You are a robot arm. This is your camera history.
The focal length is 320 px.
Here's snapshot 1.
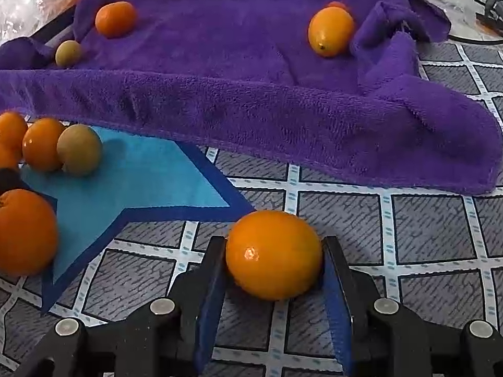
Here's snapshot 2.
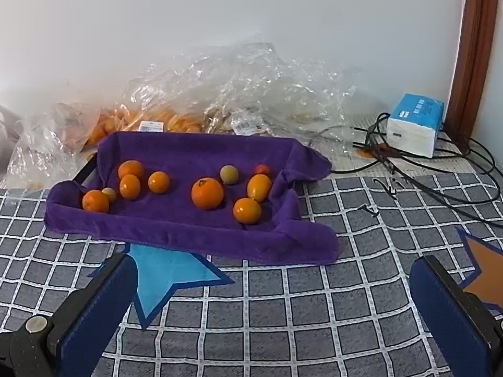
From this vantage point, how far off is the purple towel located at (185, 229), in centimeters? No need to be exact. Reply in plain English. The estimated depth of the purple towel located at (185, 229) from the camera is 35 cm.
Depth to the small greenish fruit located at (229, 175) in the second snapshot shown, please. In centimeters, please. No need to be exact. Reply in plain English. The depth at the small greenish fruit located at (229, 175) in the second snapshot shown is 45 cm.
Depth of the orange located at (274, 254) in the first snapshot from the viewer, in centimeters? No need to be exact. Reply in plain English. The z-distance from the camera to the orange located at (274, 254) in the first snapshot is 10 cm.
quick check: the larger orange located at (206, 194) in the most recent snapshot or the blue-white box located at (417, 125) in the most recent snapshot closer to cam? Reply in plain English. Weighing the larger orange located at (206, 194) in the most recent snapshot against the blue-white box located at (417, 125) in the most recent snapshot for camera distance, the nearer is the larger orange.
